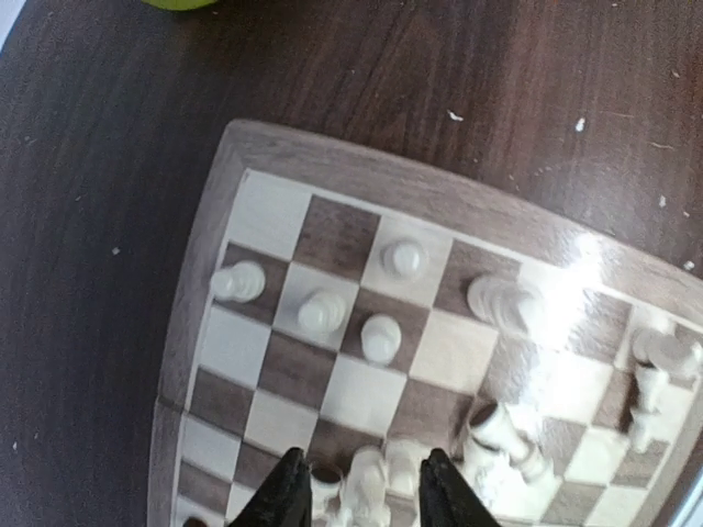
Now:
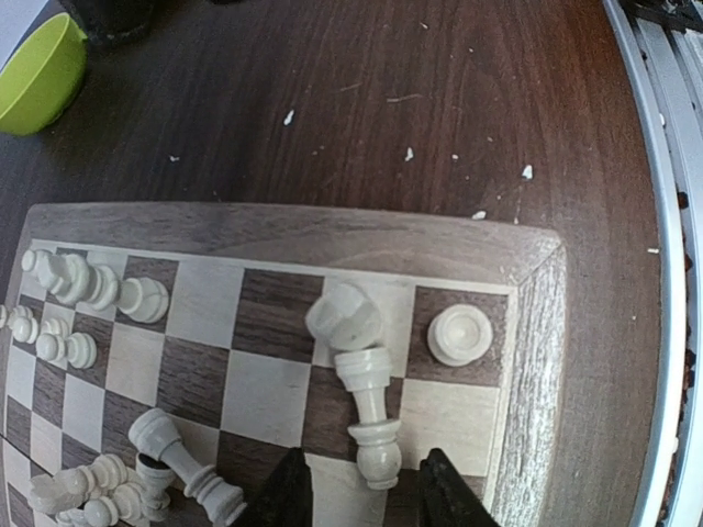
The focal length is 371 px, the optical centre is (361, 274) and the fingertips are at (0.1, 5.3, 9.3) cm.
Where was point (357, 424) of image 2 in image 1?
[639, 412]
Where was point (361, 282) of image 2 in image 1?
[652, 314]
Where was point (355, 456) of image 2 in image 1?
[626, 429]
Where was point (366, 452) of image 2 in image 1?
[638, 429]
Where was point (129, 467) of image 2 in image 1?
[425, 447]
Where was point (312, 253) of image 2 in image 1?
[629, 285]
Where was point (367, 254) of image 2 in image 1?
[659, 295]
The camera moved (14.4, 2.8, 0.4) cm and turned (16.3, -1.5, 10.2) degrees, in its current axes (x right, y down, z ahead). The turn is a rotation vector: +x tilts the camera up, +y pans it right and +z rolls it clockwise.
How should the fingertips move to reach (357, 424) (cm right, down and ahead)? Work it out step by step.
Same point in image 1: (639, 412)
Lens distortion: too large to triangulate
Estimated depth ≈ 10.3 cm
Right of the camera ≈ -0.1 cm
Down from the camera ≈ 4.4 cm
Offset = (right, down, depth) - fingertips = (-0.1, 4.4, 10.3) - (0.1, 5.3, 9.3) = (-0.2, -0.9, 1.0) cm
Would closing now pinch that exact spot? maybe
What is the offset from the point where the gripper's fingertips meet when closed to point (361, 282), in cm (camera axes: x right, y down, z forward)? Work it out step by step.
Same point in image 1: (652, 314)
Lens distortion: too large to triangulate
Estimated depth ≈ 12.2 cm
Right of the camera = (x - centre x) · depth / focal length = (361 - 361) · 12.2 / 371 = 0.0 cm
Down from the camera = (y - centre y) · depth / focal length = (282 - 274) · 12.2 / 371 = 0.3 cm
Offset = (right, down, depth) - fingertips = (0.0, 0.3, 12.2) - (0.1, 5.3, 9.3) = (-0.1, -5.0, 2.9) cm
Would closing now pinch that exact spot? no
